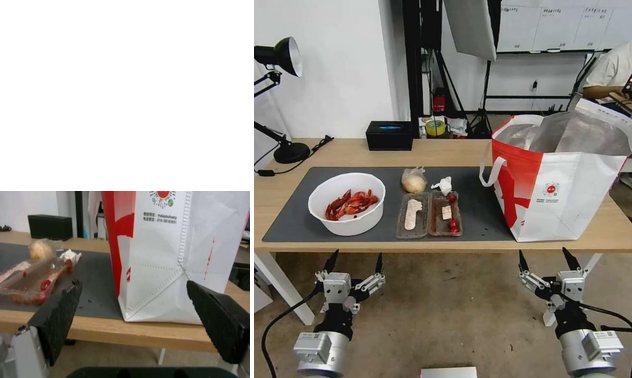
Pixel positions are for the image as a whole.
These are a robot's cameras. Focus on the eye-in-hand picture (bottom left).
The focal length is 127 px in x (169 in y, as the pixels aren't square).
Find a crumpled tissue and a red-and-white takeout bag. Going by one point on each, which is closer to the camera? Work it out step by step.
Crumpled tissue: at (70, 254), depth ≈ 47.0 cm
Red-and-white takeout bag: at (166, 255), depth ≈ 23.1 cm
Compare the depths: 23.1 < 47.0
Closer: red-and-white takeout bag
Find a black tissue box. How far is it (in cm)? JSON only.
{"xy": [50, 227], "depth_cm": 73.4}
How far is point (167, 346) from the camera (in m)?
0.268
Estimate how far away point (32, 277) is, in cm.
35.4
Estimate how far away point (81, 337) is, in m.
0.262
